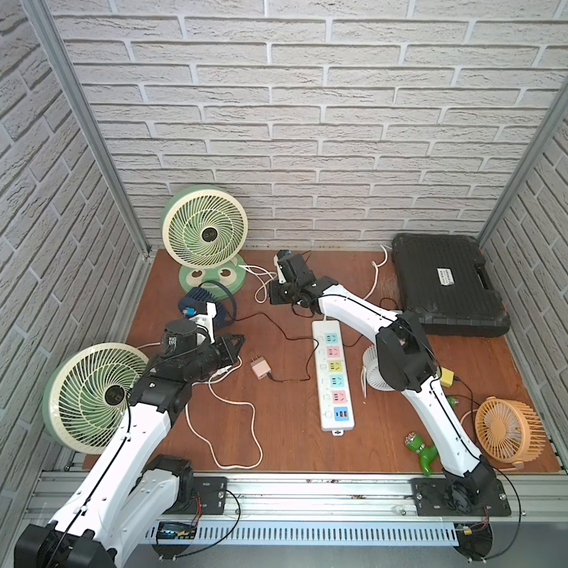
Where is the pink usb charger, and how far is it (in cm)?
(260, 366), 92.7 cm
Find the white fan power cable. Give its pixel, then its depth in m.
(258, 292), 1.107 m
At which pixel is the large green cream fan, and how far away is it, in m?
(85, 395), 0.722 m
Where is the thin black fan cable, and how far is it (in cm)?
(250, 316), 101.4 cm
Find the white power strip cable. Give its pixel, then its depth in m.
(380, 265), 1.182 m
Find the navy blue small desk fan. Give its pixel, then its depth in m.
(196, 298), 0.936 m
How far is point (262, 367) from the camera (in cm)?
92.6
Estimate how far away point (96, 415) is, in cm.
73.9
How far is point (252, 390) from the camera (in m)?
0.913
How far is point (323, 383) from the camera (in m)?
0.894
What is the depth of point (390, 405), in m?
0.887
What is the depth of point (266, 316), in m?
1.012
